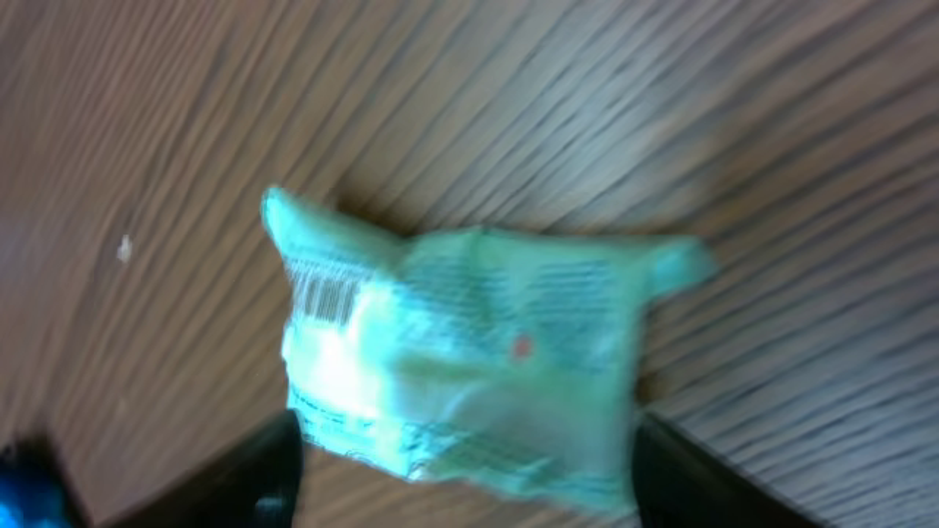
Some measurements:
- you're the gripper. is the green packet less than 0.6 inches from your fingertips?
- No
